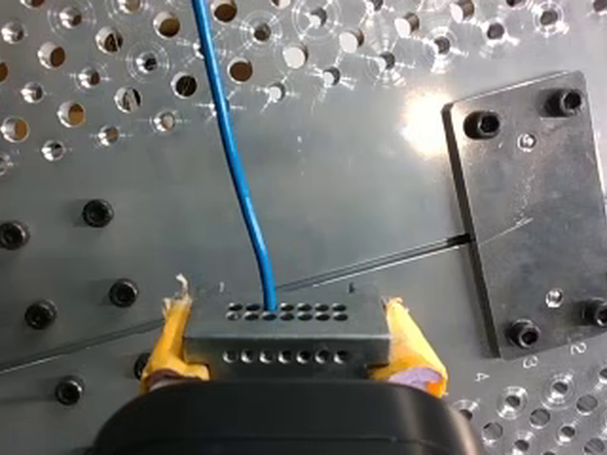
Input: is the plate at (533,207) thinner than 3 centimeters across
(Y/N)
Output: N.
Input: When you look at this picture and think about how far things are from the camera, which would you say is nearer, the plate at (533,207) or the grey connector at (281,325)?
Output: The grey connector, I think.
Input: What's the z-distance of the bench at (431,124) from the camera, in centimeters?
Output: That's 20.7 centimeters.
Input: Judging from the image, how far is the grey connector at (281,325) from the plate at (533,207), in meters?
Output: About 0.137 meters apart.
